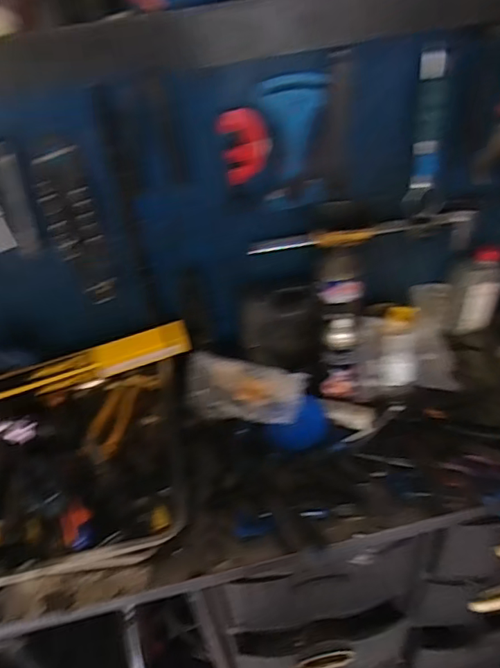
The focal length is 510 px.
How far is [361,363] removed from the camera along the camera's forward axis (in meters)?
0.911

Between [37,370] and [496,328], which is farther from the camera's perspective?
[496,328]

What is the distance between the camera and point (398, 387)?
92.1 centimetres

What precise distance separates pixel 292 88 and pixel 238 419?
1.658ft

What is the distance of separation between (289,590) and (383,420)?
30.9 cm

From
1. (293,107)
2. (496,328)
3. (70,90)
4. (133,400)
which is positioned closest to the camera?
(70,90)

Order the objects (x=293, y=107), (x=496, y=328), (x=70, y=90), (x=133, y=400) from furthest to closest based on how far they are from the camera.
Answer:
1. (x=496, y=328)
2. (x=133, y=400)
3. (x=293, y=107)
4. (x=70, y=90)

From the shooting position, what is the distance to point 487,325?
0.978 metres

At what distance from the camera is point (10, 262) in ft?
2.615

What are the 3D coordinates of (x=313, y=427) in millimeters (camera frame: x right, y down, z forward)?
(104, 155, 834)

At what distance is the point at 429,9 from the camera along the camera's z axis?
0.678m

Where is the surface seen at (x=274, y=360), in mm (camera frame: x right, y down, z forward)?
(44, 49, 919)

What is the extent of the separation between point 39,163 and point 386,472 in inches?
26.29

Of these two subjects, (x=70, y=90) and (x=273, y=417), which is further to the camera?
(x=273, y=417)

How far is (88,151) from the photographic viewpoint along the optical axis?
2.331 ft

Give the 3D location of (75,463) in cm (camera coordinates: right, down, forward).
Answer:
(-25.3, 18.8, 72.8)

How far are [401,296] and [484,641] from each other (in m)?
0.707

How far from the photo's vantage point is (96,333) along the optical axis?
881 millimetres

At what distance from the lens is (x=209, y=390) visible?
85.8 centimetres

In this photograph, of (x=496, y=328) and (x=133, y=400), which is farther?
(x=496, y=328)

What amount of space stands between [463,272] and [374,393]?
10.89 inches

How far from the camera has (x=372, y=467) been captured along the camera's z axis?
77.6cm

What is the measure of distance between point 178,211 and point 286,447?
415mm
